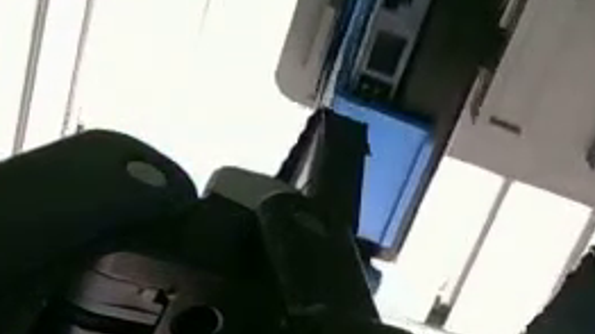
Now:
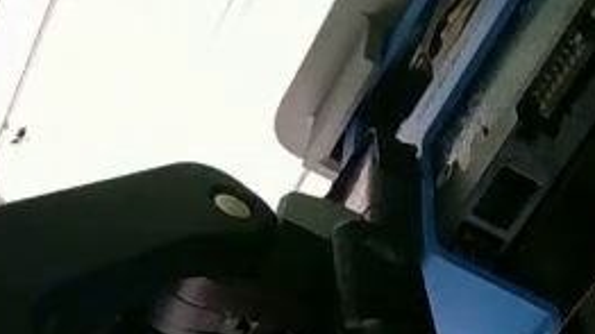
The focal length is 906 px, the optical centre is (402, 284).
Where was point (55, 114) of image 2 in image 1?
[103, 106]
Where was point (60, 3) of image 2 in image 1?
[92, 13]
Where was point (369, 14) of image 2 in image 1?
out of view
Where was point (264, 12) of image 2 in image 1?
out of view
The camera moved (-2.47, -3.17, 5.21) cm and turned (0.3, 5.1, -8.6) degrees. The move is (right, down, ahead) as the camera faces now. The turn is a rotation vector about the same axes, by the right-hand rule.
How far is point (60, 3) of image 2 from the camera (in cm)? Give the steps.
Match in image 1: (92, 13)
Lens distortion: small
With the camera's turn undone = (92, 13) rotated by (-0.3, -5.1, 8.6) degrees = (46, -42)
Parallax in y = -42 − 3 = -45 px
Pixels from centre = -42 − 284 = -326 px
Depth = (focal length × move down − pixels from centre × move ahead) / parallax = (906 × (-3.17) − (-326) × 5.21) / (-45) = (-2872.02 − (-1698.46)) / (-45) = -1173.56 / (-45) = 26.1 cm
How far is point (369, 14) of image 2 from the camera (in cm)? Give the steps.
Match in image 1: out of view, so can't triangulate
Estimated depth ≈ 25.5 cm
